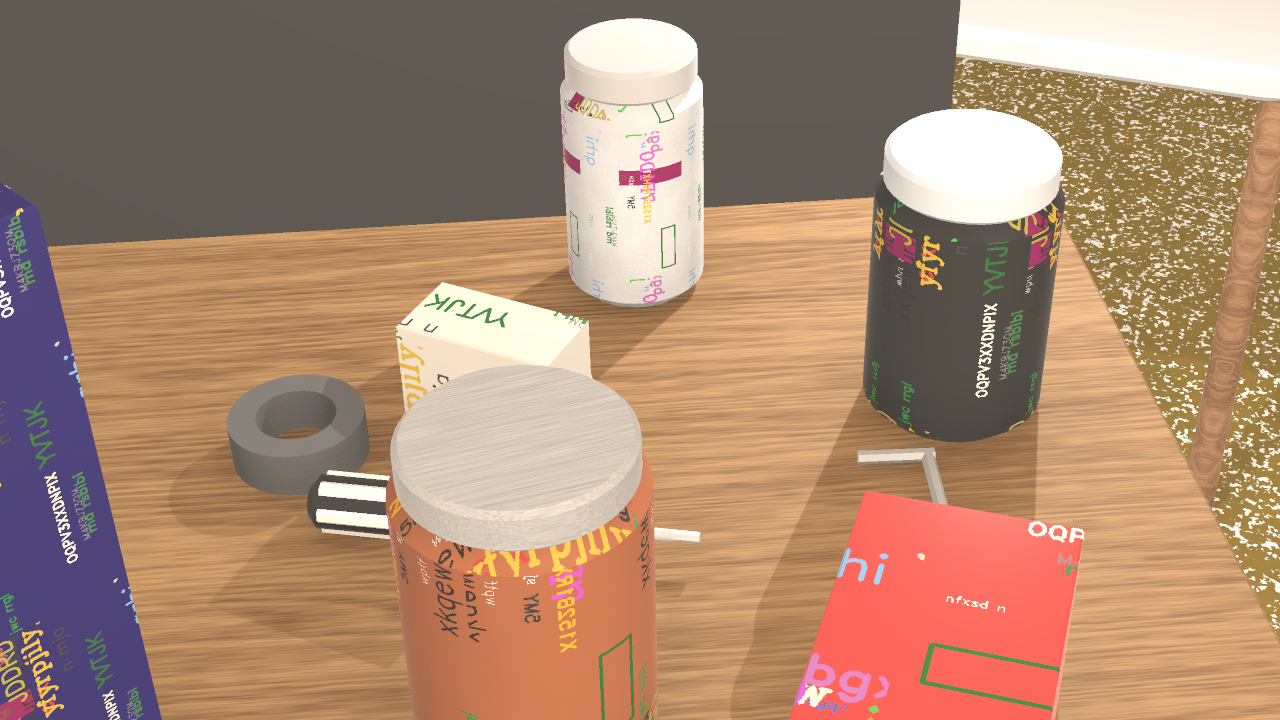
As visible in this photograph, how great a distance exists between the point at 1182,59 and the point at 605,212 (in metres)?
0.83

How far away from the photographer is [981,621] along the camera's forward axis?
0.55 metres

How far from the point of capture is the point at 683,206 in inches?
31.52

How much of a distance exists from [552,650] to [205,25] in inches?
25.06

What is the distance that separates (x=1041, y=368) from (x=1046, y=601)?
20.2 centimetres

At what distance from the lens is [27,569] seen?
523 millimetres

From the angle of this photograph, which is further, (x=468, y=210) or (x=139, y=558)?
(x=468, y=210)

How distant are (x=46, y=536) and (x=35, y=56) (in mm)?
623

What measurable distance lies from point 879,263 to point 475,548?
9.88 inches

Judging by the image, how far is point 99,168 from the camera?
3.671ft

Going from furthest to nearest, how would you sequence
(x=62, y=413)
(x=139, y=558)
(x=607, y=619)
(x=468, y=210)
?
(x=468, y=210) > (x=139, y=558) > (x=607, y=619) > (x=62, y=413)

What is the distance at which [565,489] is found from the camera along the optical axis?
526 millimetres

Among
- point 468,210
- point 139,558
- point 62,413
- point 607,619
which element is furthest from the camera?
point 468,210

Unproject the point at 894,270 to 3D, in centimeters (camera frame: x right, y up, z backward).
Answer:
(9.7, 3.4, -70.8)

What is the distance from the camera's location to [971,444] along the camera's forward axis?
0.74 m

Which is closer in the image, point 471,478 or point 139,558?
point 471,478

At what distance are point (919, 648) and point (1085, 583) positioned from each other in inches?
6.21

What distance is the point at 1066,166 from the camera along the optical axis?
225.5cm

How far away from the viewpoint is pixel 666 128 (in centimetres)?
77.3

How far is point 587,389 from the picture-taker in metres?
0.56

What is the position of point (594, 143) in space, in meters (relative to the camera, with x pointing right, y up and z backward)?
(-0.019, 0.091, -0.778)

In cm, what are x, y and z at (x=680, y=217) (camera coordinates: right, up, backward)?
(1.8, 6.2, -80.2)
